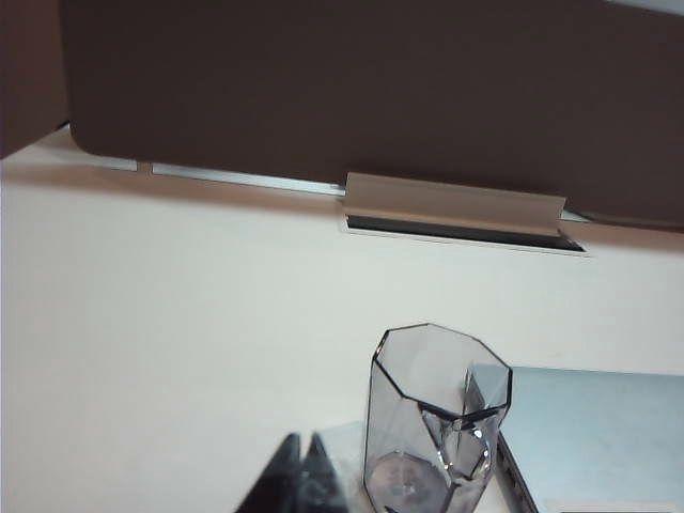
Query: Please compute the straight-line distance between the laptop @ (600, 437) and the bracket @ (455, 203). I need it in cm. Tell me briefly.
Result: Straight line: 50.8 cm.
Query: how far apart the spot at (656, 321) and the spot at (326, 34)
I need it in cm. Tell me briefly.
Result: Looks like 57.3 cm.
Query: The spot at (354, 428) to the spot at (615, 392), how far (cm)? Tell me briefly.
Result: About 22.7 cm.
Query: How far from the camera would you say the laptop @ (600, 437) is (cm)? Tell me briefly.
Result: 36.1 cm from the camera.
